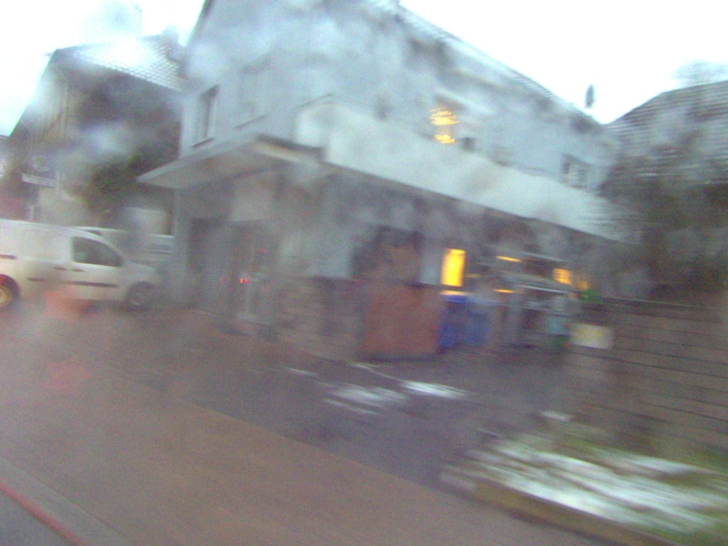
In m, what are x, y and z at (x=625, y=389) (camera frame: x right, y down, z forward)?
(2.80, 1.20, 5.25)

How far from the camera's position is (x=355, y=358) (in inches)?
355

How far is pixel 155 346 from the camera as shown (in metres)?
8.69

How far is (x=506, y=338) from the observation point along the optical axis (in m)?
12.6

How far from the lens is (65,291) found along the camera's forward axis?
11912 millimetres

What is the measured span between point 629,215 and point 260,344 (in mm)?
6612

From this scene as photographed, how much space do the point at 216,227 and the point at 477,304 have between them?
274 inches

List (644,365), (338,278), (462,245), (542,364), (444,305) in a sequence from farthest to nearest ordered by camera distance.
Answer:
(462,245) → (542,364) → (444,305) → (338,278) → (644,365)

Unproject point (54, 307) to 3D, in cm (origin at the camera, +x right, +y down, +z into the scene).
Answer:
(-666, 74, 1209)

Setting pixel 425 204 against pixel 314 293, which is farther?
pixel 425 204

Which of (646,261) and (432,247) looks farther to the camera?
(432,247)

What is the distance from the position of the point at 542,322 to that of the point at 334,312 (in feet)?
21.9

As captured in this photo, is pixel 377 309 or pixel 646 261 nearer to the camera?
pixel 646 261

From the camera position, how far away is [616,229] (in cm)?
600

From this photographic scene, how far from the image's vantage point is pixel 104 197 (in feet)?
70.1

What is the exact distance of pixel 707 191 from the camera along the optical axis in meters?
4.47

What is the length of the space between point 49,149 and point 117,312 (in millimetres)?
16514

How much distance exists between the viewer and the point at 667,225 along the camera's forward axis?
192 inches

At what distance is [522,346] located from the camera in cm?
1252

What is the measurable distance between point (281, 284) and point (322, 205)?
175 cm

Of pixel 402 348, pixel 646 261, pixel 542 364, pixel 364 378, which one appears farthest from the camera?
pixel 542 364

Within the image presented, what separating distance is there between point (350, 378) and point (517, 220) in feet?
22.0

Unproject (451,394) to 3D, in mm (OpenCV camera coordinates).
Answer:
(1196, 1593, 6917)
